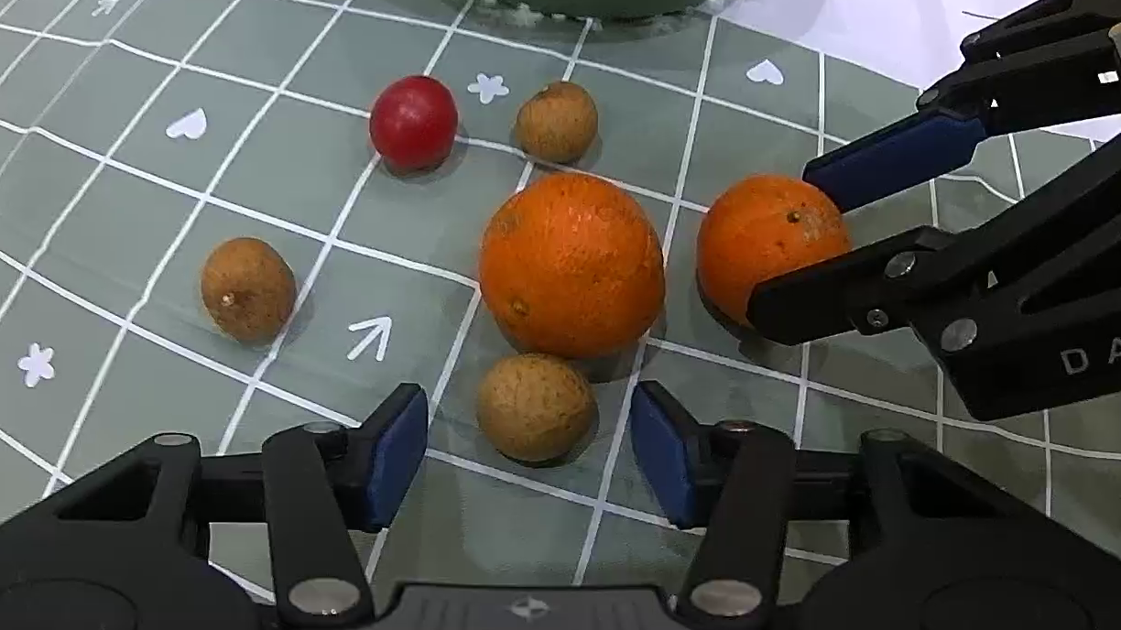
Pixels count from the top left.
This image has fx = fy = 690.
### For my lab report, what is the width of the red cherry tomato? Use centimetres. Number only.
2.6

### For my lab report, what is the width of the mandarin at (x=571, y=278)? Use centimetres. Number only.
4.4

